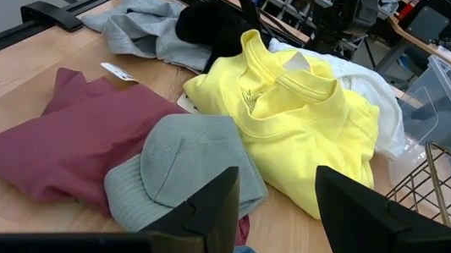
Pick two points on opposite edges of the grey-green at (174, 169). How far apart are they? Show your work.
Real span ≈ 12.8 cm
Endpoints: (105, 178), (251, 160)
Apparent span = √((251 - 105)² + (178 - 160)²) = 147 px
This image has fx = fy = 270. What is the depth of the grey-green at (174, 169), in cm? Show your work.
Distance from the camera = focal length · real span / apparent span = 270 · 12.8 / 147 = 23.5 cm
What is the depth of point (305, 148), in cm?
29.9
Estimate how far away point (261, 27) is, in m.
0.534
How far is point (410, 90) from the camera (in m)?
0.530
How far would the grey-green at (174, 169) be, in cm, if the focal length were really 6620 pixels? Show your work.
Distance from the camera = focal length · real span / apparent span = 6620 · 12.8 / 147 = 576.4 cm
